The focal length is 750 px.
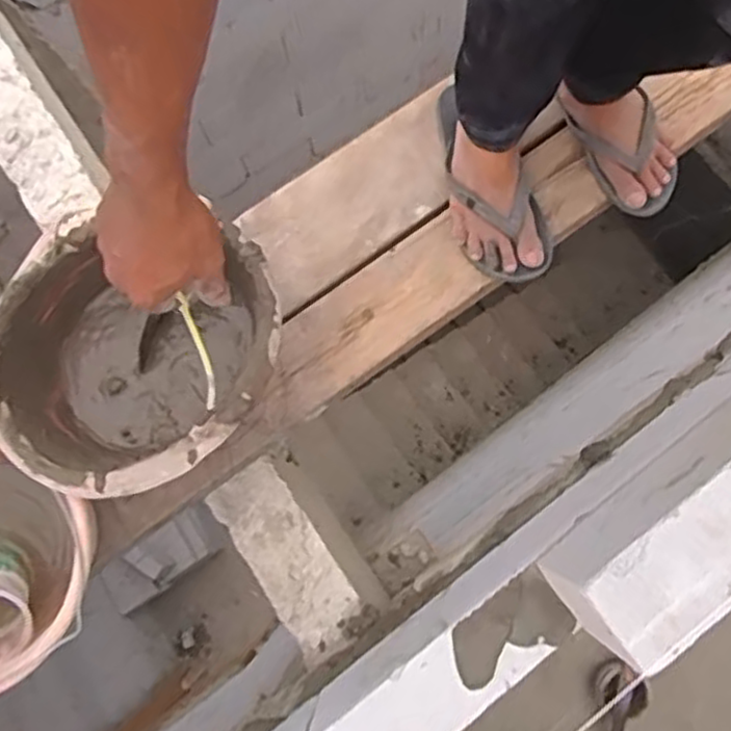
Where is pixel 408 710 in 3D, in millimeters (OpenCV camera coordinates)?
(41, 315, 748)

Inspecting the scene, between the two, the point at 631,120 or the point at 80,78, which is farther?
the point at 80,78

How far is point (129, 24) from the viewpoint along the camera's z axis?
0.356 metres

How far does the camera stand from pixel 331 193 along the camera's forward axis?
99.0 cm

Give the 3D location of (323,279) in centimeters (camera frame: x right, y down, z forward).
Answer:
(-5.3, -11.3, 96.3)

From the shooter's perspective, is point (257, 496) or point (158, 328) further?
point (257, 496)

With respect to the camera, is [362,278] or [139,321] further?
[362,278]

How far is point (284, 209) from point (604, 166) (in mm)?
426

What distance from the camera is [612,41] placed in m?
0.814

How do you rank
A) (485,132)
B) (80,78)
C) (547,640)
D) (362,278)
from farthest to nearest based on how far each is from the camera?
(80,78)
(362,278)
(485,132)
(547,640)

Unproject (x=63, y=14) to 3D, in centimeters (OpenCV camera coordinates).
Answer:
(-74.7, -87.1, 180.2)

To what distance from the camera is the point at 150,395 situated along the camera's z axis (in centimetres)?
87.0

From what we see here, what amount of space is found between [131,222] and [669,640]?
18.44 inches

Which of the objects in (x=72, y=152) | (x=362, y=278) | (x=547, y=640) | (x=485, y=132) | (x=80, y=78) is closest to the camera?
(x=547, y=640)

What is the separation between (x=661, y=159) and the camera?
0.939 m

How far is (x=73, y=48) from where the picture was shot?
1.889m

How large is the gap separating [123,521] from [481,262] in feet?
1.734

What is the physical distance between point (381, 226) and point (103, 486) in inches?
17.77

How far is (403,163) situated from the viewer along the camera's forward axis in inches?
38.88

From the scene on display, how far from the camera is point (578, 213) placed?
0.975 meters

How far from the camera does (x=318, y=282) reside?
962 millimetres

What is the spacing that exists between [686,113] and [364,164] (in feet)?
1.473

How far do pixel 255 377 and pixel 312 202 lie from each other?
1.059 ft
